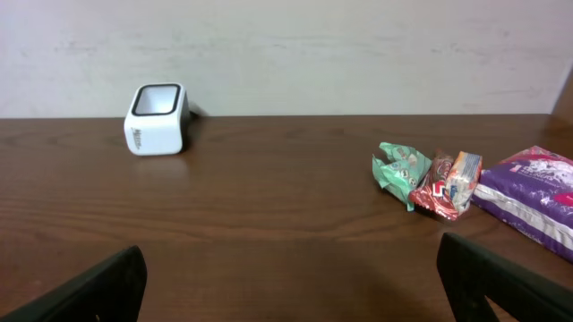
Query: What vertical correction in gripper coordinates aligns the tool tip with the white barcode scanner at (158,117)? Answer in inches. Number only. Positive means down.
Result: 2.2
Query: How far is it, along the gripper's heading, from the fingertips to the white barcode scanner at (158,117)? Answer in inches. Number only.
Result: 14.3
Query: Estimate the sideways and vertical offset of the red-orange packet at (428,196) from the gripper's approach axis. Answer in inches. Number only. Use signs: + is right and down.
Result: (6.3, 4.0)
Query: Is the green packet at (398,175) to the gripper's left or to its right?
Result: right
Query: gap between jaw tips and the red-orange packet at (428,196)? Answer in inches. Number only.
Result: 11.1
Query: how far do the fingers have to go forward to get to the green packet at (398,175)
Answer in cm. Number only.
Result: 24.4
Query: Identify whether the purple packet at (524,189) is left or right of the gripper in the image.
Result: right
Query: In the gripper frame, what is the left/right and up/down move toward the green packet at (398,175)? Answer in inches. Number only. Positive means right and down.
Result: (5.5, 3.7)
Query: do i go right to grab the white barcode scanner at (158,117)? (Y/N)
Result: N
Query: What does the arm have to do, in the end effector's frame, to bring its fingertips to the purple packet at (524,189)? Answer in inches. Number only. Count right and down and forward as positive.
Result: (10.1, 3.4, 7.8)
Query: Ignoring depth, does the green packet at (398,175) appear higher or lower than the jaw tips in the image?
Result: higher
